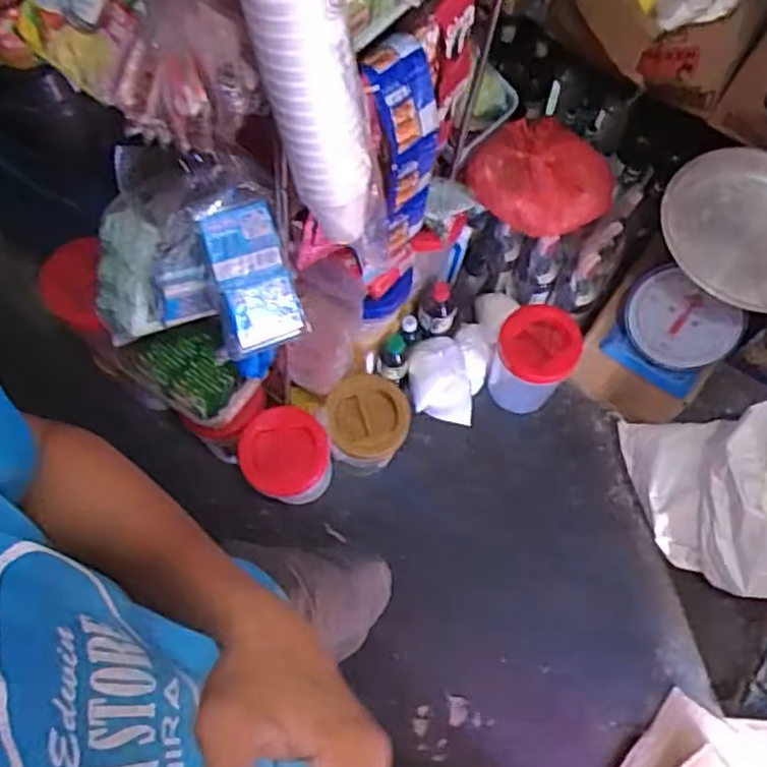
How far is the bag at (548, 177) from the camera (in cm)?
141.5
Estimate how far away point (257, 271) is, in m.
0.943
